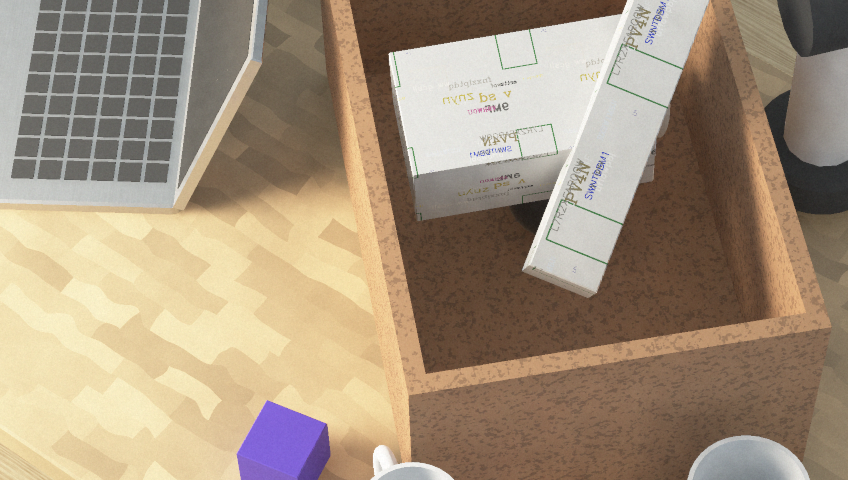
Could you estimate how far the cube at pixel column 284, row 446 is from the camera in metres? 1.6m
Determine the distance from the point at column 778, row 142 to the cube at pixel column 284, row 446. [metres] 0.4m
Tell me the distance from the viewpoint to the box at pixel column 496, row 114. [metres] 1.6m
